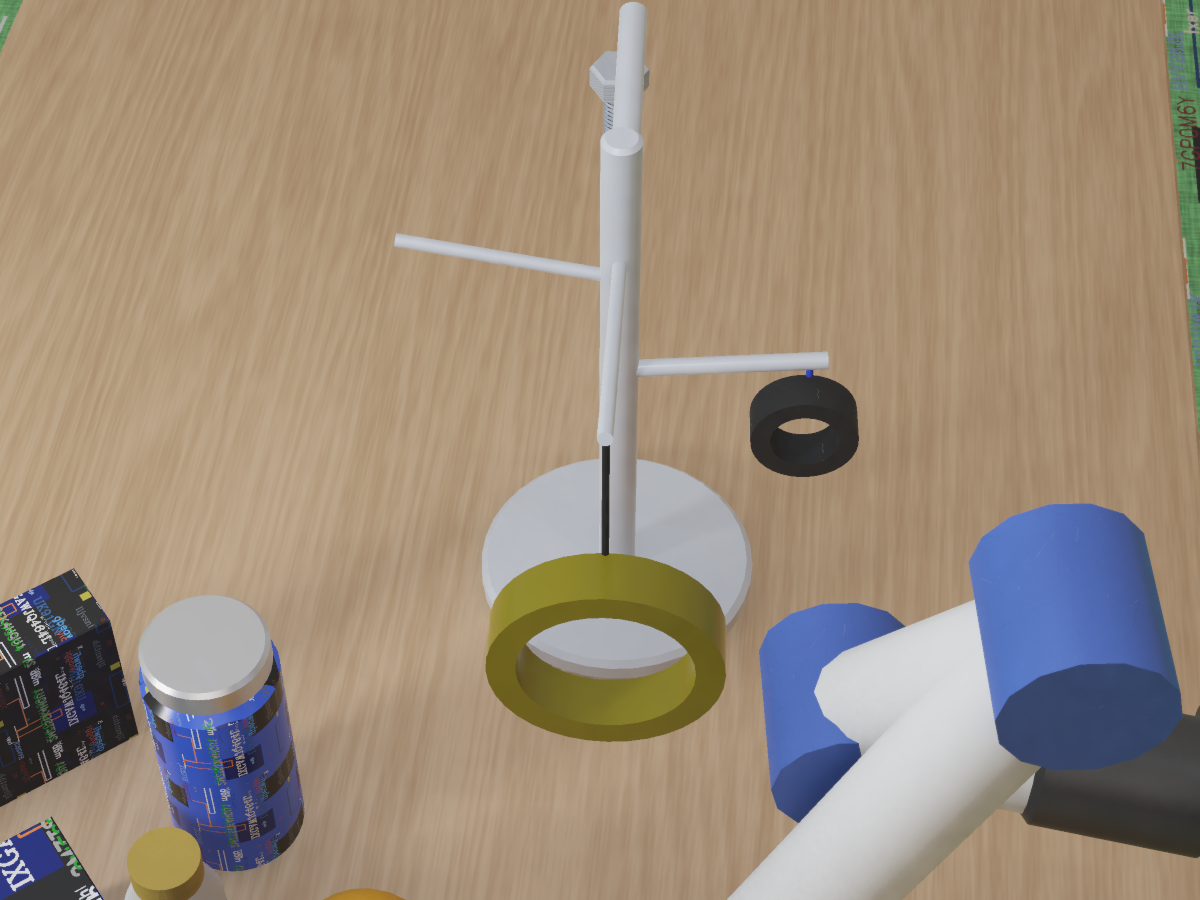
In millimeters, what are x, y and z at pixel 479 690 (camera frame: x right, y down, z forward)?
(-59, 117, 1157)

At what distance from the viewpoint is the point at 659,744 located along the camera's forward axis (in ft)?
3.726

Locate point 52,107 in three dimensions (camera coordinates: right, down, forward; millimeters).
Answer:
(-334, -209, 1444)

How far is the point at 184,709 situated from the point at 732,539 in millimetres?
326

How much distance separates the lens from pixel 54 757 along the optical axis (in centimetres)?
111.1

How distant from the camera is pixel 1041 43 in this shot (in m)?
1.486

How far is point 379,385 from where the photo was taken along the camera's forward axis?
129.1cm

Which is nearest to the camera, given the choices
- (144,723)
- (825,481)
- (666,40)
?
(144,723)

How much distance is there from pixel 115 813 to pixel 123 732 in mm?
41

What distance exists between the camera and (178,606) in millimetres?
1015

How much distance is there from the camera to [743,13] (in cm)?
150.6

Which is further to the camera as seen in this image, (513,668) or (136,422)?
(136,422)

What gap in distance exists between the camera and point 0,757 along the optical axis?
1.087 metres

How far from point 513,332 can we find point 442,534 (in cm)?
14.9

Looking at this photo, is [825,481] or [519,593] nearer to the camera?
[519,593]

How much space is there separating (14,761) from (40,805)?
30 mm

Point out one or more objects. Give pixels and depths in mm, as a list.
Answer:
- jar (222, 730): 1000 mm

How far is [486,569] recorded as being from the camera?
119.0cm
